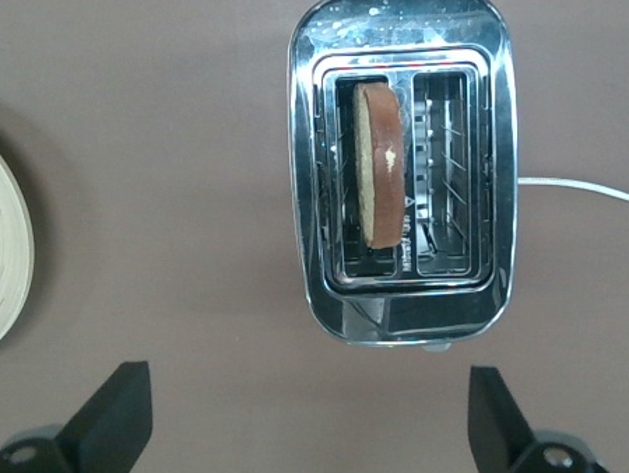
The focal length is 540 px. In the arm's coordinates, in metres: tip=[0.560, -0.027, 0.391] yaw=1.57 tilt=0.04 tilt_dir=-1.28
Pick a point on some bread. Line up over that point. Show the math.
Bread: at (378, 126)
Going straight down, the gripper lands at: (346, 225)
Offset right in the picture: about 0.022 m
Offset up in the picture: about 0.071 m
Picture right, in the arm's axes = (cos(yaw), sin(yaw)) = (cos(1.57), sin(1.57)) = (0.001, 1.000)
Picture up, in the arm's axes = (-sin(yaw), cos(yaw)) = (-1.000, 0.001)
Move = offset right * picture right + offset up * picture up = 0.022 * (0.001, 1.000) + 0.071 * (-1.000, 0.001) = (-0.071, 0.022) m
Goal = tip + move = (0.560, -0.027) + (-0.071, 0.022) = (0.489, -0.005) m
Distance to move = sqrt((-0.071)^2 + 0.022^2) = 0.074 m
Lined up before the move (within 0.02 m)? 0.074 >= 0.02, so no
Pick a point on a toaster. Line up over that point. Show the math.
Toaster: at (434, 42)
Going straight down, the gripper lands at: (346, 225)
Offset right in the picture: about 0.060 m
Offset up in the picture: about 0.124 m
Picture right, in the arm's axes = (cos(yaw), sin(yaw)) = (cos(1.57), sin(1.57)) = (0.001, 1.000)
Picture up, in the arm's axes = (-sin(yaw), cos(yaw)) = (-1.000, 0.001)
Move = offset right * picture right + offset up * picture up = 0.060 * (0.001, 1.000) + 0.124 * (-1.000, 0.001) = (-0.124, 0.060) m
Goal = tip + move = (0.560, -0.027) + (-0.124, 0.060) = (0.436, 0.033) m
Distance to move = sqrt((-0.124)^2 + 0.060^2) = 0.138 m
Lined up before the move (within 0.02 m)? 0.138 >= 0.02, so no
